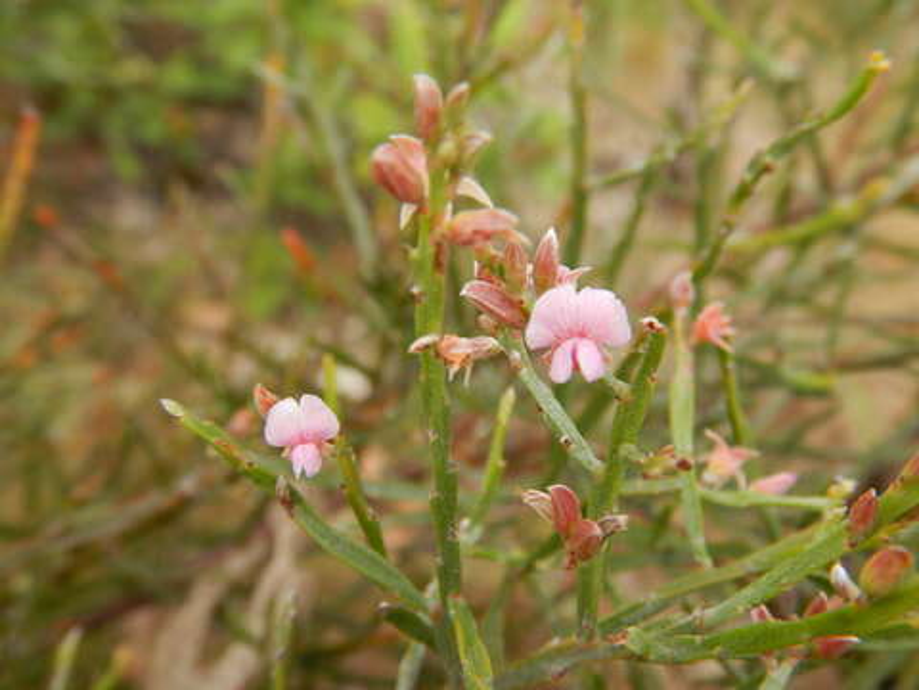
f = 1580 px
The camera's distance to the pink flower at <577, 330> comes out to 12 centimetres.
The distance from the camera to the green stem at <617, 472> is 13 centimetres.
The straight-line distance between the flower bud at <483, 227> and the pink flower at <577, 330> is 1 centimetre.
Judging by eye, the flower bud at <483, 227> is 12 centimetres from the camera.
The green stem at <617, 472> lies at a distance from point <429, 127> of about 3 centimetres.
The vector from point <893, 593> to point <427, 207> has a length of 5 centimetres.
The picture puts point <590, 547> at a depth of 13 centimetres.
The depth of point <429, 127> is 12 centimetres.
